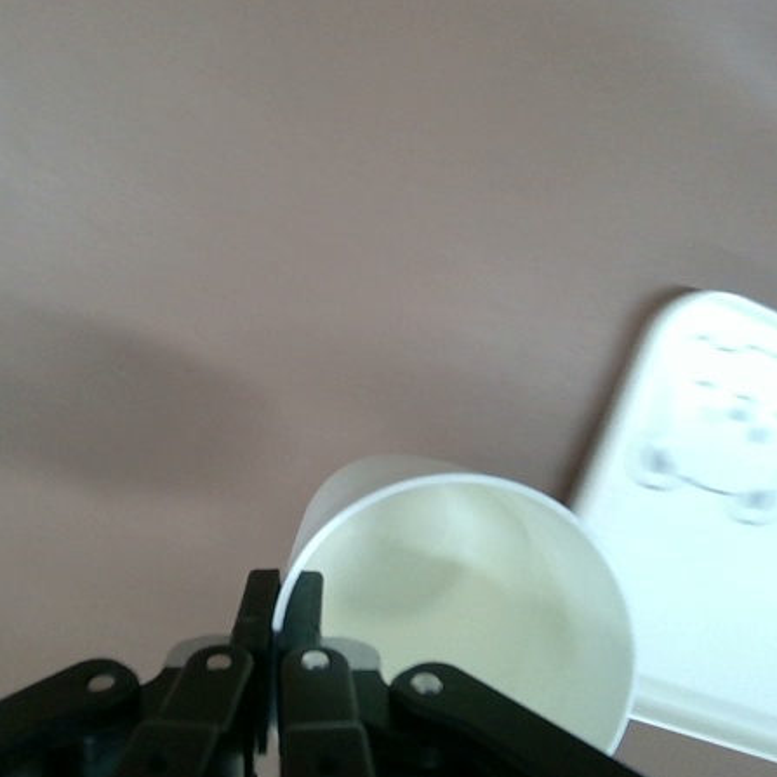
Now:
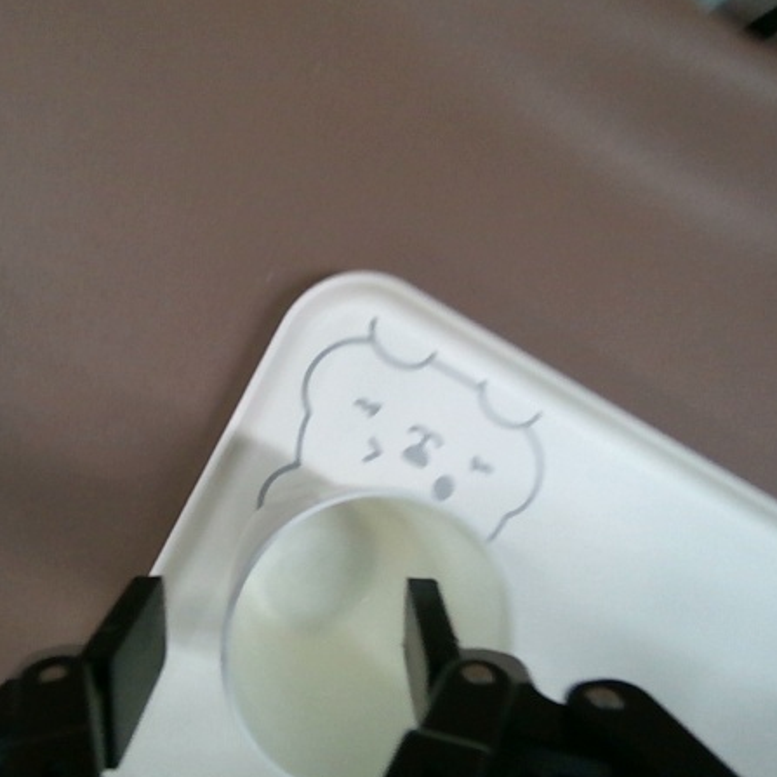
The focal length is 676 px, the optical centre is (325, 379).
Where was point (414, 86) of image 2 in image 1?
[738, 131]
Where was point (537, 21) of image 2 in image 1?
out of view
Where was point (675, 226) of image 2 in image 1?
out of view
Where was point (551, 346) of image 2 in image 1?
out of view
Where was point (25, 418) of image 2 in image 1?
[483, 425]
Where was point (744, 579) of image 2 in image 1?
out of view
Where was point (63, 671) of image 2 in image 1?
on the gripper
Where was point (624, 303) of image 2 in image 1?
out of view
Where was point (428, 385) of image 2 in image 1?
[755, 365]
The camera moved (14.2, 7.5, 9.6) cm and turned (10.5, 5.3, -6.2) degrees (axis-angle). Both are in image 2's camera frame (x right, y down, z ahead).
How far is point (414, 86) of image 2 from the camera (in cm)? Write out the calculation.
Match in image 1: (738, 131)
Lens distortion: small
Without the rotation = (738, 131) rotated by (-10.5, -5.3, 6.2) degrees = (657, 310)
Disparity in x = 657 - 414 = 243 px
Pixels from centre = 657 - 325 = 332 px
Depth = (focal length * move right - pixels from centre * move ahead) / disparity = (676 * 14.2 - 332 * 9.6) / 243 = (9599.2 - 3187.2) / 243 = 6412 / 243 = 26.4 cm
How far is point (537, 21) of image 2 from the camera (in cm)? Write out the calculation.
Match in image 1: out of view, so can't triangulate
Depth by eye ~ 26.8 cm
